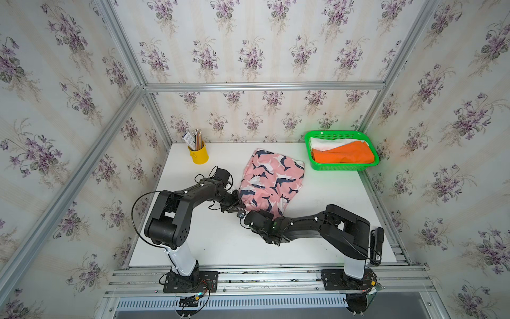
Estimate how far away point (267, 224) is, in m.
0.702
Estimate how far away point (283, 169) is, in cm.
108.2
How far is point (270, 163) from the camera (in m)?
1.099
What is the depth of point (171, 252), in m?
0.520
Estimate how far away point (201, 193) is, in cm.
60.1
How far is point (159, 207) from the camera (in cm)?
49.8
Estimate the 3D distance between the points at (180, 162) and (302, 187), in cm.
71.1
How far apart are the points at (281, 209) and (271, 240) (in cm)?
27.2
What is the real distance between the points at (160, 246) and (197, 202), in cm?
14.6
